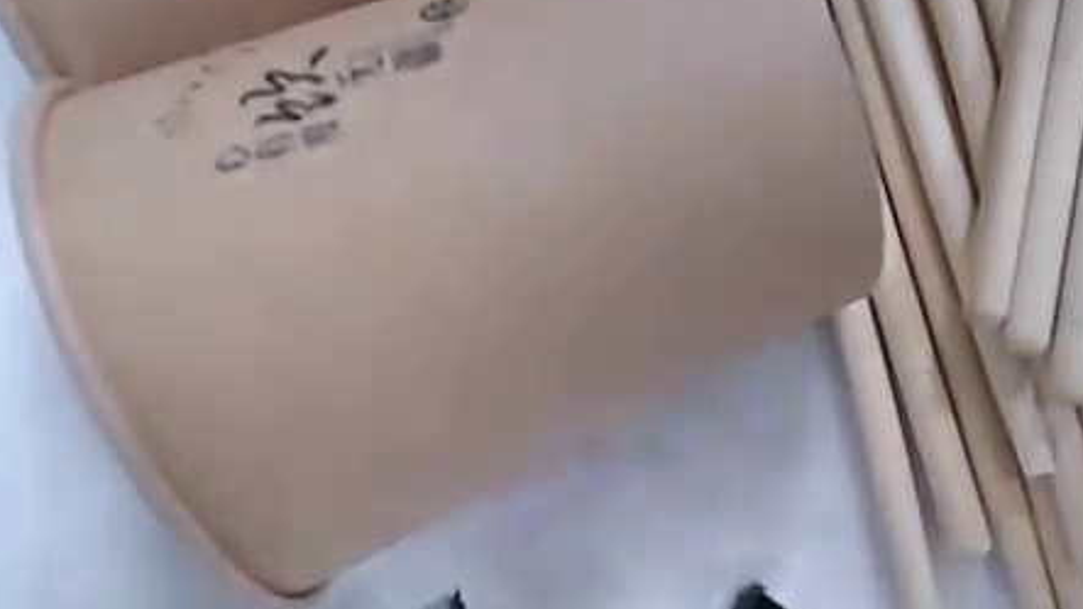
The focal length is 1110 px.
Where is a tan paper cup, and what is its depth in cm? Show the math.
Pixel: (363, 255)
Opposite edges: (77, 365), (868, 153)
Apparent span = √((868 - 77)² + (365 - 153)²) = 819 px
Physical span ≈ 8.0 cm
Distance from the camera = focal length · physical span / apparent span = 1110 · 8.0 / 819 = 10.8 cm
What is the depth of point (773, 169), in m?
0.11
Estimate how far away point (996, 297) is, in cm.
12.8
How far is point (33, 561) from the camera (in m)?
0.17
